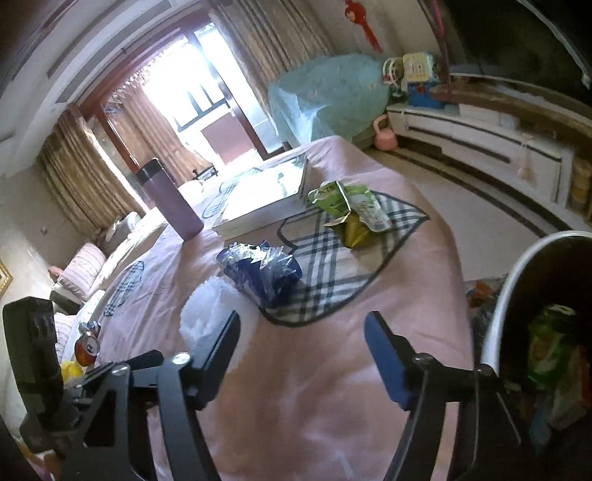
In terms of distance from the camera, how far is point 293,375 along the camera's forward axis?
6.12 inches

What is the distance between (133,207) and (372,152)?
2480 mm

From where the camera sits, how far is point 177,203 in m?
0.418

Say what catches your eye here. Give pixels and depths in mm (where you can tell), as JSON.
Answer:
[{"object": "crumpled blue plastic wrapper", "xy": [261, 274], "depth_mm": 192}, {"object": "green snack packet", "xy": [347, 208]}, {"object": "white-rimmed trash bin", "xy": [496, 333]}]

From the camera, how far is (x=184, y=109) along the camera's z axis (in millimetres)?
2827

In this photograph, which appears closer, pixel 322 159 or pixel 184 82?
pixel 322 159

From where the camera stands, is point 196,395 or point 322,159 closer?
point 196,395

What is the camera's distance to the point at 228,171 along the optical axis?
312.5cm

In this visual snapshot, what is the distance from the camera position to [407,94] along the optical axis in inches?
40.38

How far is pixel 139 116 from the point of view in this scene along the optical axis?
2466mm

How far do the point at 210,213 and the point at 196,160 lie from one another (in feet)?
11.448

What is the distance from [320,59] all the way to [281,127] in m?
0.810

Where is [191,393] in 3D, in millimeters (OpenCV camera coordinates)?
(-37, 47, 60)

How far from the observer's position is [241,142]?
130.09 inches

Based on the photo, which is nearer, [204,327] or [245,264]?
[204,327]

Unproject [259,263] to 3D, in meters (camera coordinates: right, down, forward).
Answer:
(-0.036, 0.008, 0.197)

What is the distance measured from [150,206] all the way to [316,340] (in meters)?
2.785

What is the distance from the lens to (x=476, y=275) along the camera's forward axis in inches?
23.01
